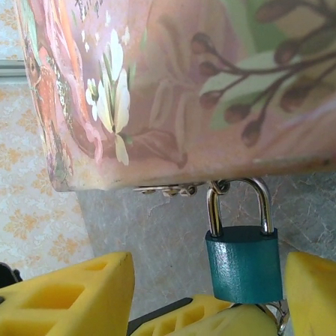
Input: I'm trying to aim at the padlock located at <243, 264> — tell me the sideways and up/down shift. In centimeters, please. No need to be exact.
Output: right 1 cm, down 0 cm
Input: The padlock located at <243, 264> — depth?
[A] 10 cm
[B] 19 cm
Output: [A] 10 cm
